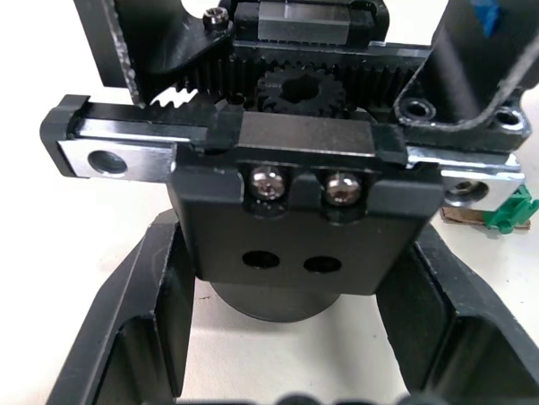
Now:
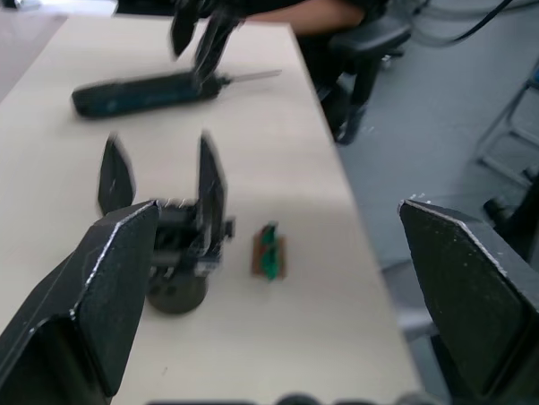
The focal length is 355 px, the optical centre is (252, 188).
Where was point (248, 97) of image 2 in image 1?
out of view
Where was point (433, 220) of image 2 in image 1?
on the gripper
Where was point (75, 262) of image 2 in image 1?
on the gripper
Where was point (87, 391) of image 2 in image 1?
on the gripper
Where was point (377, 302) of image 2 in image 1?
out of view
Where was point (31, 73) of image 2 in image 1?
out of view
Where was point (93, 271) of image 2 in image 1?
on the gripper
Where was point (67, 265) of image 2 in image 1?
on the gripper
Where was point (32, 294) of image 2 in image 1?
on the gripper
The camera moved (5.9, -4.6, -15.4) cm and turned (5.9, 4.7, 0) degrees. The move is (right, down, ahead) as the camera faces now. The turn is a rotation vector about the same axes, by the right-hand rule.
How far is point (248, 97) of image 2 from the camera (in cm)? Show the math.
In image 1: out of view, so can't triangulate
Depth by eye: about 45.8 cm
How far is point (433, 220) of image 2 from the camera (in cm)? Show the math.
In image 1: it moves with the camera, so can't triangulate
Depth by eye: about 8.2 cm
